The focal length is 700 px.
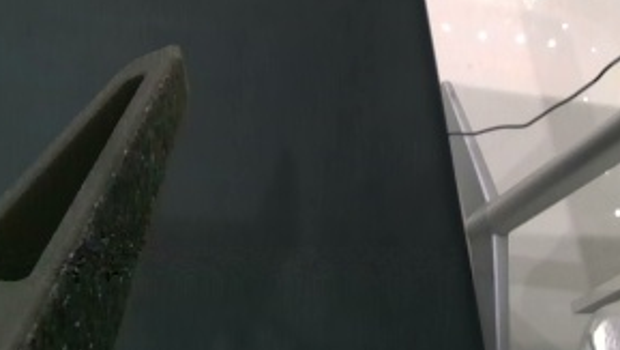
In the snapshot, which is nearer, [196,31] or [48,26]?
[48,26]

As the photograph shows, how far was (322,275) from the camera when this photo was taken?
418 millimetres

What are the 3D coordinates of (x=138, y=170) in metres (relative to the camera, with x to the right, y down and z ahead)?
(-0.025, -0.001, 0.107)

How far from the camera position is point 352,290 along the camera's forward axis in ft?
1.381

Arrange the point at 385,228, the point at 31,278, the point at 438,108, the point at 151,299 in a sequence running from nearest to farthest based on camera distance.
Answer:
the point at 31,278
the point at 151,299
the point at 385,228
the point at 438,108

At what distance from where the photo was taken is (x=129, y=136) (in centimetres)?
10.2

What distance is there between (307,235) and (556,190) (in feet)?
2.031

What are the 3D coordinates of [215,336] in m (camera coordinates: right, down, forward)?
(-0.048, 0.084, 0.387)

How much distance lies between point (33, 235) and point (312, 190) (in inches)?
13.61

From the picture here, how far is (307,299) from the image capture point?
410 mm

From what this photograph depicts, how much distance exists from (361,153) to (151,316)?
16.4 cm

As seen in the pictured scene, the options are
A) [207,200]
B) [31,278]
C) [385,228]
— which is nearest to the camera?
[31,278]

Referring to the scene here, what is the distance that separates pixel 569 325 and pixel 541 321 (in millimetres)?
65

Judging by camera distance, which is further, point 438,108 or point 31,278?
point 438,108

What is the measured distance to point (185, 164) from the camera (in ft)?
1.373

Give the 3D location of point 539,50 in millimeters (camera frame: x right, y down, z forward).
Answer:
(588, -317, 1711)

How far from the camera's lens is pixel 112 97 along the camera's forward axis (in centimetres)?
10.8

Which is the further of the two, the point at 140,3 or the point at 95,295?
the point at 140,3

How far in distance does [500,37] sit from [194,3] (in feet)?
4.476

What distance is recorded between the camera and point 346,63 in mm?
483

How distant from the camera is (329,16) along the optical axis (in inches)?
19.48

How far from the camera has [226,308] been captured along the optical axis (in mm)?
394

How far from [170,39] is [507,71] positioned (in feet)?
4.382
